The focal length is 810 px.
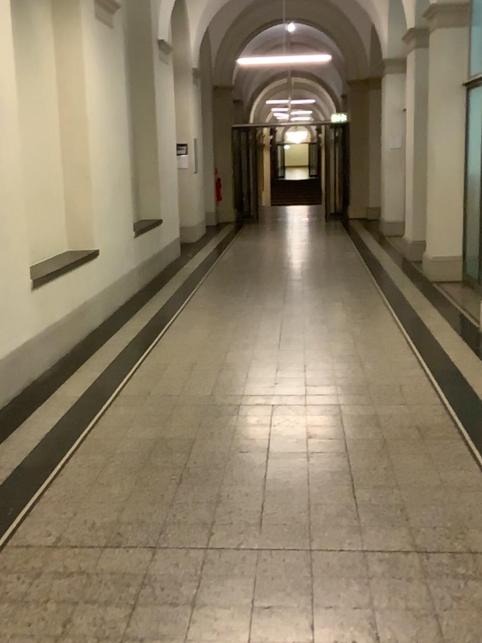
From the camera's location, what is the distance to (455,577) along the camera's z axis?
9.64 ft

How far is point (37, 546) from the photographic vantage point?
10.6 ft

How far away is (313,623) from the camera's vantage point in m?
2.67

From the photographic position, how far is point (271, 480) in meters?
3.82

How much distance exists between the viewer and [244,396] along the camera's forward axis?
5.02 m

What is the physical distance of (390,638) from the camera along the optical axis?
258cm

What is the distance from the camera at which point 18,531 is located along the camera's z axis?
11.0 feet

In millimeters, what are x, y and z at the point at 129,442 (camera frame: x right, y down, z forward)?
(-594, 643, 4333)

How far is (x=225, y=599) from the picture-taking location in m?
2.81

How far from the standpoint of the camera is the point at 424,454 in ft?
13.4
